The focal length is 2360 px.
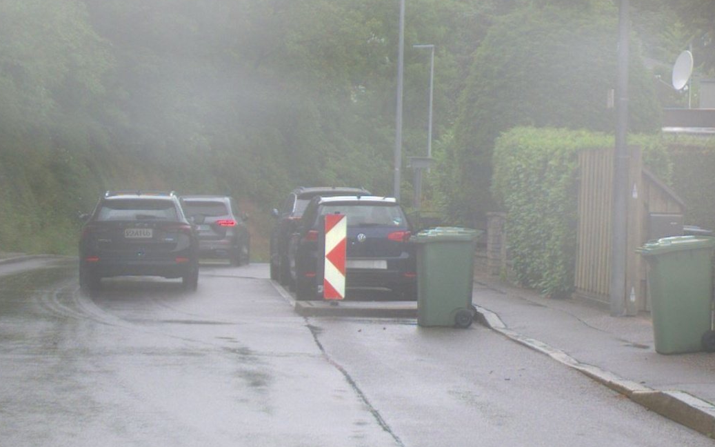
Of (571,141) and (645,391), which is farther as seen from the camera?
(571,141)

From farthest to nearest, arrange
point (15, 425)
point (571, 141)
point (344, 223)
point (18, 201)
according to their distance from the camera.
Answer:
point (18, 201), point (571, 141), point (344, 223), point (15, 425)

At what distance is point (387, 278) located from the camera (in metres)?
32.3

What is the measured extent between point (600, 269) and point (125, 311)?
237 inches

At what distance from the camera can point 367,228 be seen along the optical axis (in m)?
27.8

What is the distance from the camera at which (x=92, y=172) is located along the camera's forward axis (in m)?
77.0

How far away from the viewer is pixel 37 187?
220ft

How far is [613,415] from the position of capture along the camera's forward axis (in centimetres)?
1636

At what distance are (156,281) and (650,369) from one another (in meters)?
9.71

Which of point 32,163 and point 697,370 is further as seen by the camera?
point 32,163

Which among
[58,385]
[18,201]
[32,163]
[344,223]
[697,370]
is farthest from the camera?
[32,163]

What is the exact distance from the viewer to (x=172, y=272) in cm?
2805

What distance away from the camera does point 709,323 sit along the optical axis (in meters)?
21.6

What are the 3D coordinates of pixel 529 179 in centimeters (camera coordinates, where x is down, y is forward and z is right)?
(-64, 3418, 248)

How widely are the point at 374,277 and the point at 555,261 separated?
4153 mm

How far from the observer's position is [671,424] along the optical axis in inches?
618

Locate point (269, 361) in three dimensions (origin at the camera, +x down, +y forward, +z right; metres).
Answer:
(1.63, 27.99, -1.05)

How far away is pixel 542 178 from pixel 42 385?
1544 centimetres

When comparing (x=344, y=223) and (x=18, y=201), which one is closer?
(x=344, y=223)

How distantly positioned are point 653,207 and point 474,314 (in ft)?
7.65

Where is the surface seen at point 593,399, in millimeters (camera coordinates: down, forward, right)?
(1294, 17497, 1747)

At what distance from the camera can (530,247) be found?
3639 cm

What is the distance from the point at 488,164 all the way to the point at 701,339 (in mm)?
17133
